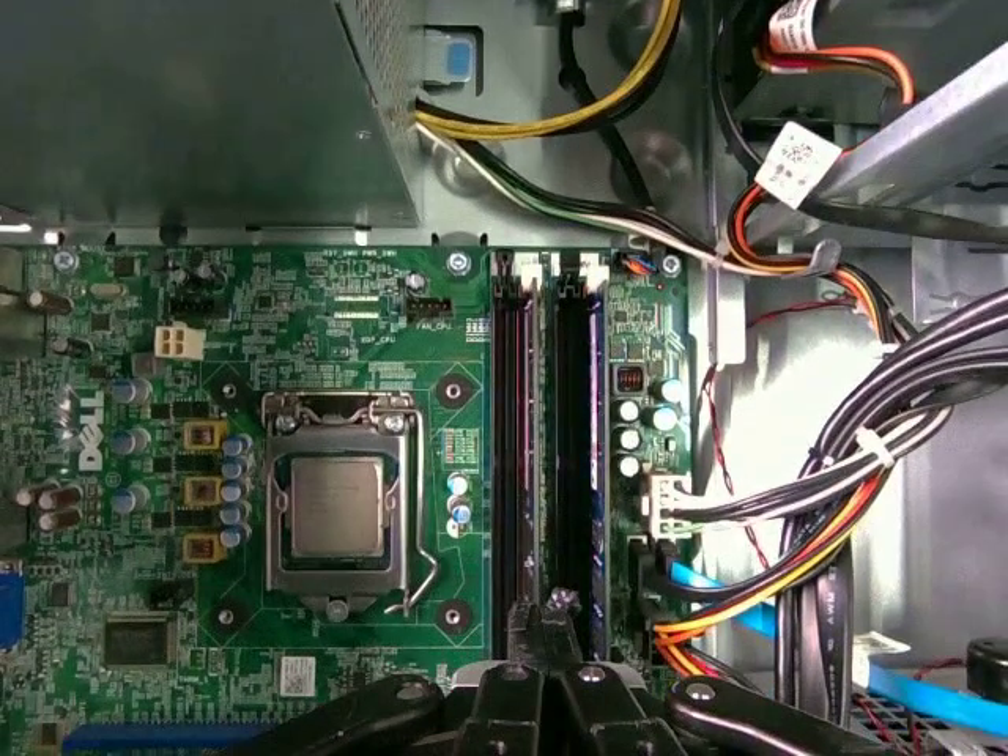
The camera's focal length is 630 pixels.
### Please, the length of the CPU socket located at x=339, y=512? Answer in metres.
0.07 m

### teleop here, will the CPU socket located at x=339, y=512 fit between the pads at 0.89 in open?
no

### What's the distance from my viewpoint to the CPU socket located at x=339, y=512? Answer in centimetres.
20 cm

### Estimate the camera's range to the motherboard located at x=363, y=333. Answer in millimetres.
211 mm

